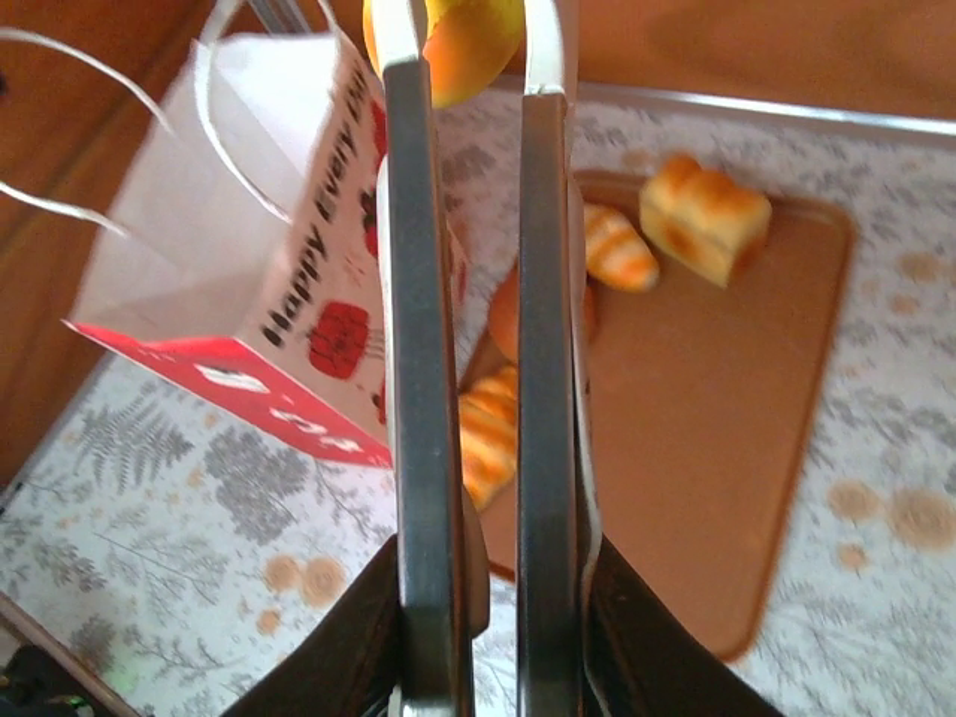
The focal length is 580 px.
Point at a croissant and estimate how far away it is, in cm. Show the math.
Pixel: (489, 404)
Endpoints: (487, 377), (487, 504)
Span in the image = 504 - 377 = 127 px
Physical span ≈ 10.1 cm
Depth = focal length × physical span / span in the image = 580 × 10.1 / 127 = 46.1 cm
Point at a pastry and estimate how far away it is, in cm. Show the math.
Pixel: (705, 220)
Endpoints: (648, 181), (760, 253)
Span in the image = √((760 - 648)² + (253 - 181)²) = 133 px
Physical span ≈ 10.8 cm
Depth = focal length × physical span / span in the image = 580 × 10.8 / 133 = 47.1 cm
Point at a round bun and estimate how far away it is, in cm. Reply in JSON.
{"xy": [502, 312], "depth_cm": 48.6}
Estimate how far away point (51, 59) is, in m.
0.578
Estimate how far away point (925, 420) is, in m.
0.406
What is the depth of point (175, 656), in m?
0.485
